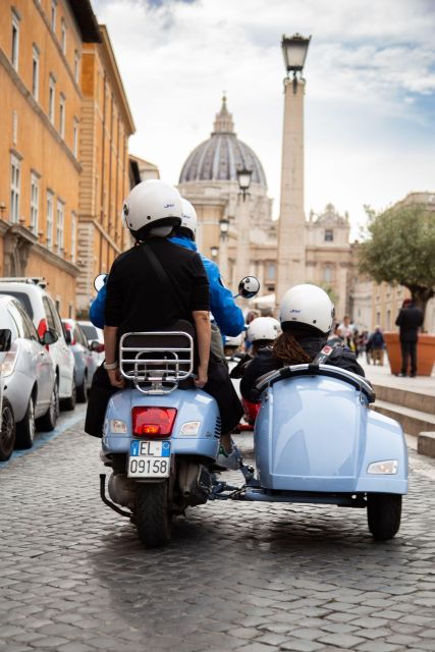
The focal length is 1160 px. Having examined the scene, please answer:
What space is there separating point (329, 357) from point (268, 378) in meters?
0.41

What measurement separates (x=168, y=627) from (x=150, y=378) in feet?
5.35

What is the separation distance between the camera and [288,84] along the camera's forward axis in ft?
83.7

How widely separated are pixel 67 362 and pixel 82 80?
31870 mm

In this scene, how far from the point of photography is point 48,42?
108ft

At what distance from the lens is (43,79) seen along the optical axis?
32.4m

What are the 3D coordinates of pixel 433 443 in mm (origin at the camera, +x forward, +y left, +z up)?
(10641, -1984, -1081)

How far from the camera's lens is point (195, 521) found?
6613mm

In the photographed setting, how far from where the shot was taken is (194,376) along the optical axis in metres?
5.78

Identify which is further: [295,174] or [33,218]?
[33,218]

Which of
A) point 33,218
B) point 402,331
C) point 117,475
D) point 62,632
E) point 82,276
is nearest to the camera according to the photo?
point 62,632

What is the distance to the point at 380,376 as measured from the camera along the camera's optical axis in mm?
23953

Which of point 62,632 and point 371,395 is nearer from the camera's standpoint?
point 62,632

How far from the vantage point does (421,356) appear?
80.7ft

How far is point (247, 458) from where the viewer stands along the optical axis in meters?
10.1

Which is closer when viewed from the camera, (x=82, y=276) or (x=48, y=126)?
(x=48, y=126)

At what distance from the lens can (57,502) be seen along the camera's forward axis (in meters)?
7.42

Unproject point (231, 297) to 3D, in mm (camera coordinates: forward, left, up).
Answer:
(6207, -76, 150)

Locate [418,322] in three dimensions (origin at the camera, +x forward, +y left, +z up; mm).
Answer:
(22844, -3959, 70)

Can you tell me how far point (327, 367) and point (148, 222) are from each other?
119 centimetres

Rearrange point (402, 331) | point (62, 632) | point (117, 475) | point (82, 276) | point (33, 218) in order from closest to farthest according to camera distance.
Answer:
point (62, 632) < point (117, 475) < point (402, 331) < point (33, 218) < point (82, 276)

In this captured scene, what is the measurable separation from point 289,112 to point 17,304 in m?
14.9

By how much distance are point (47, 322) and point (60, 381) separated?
4.50ft
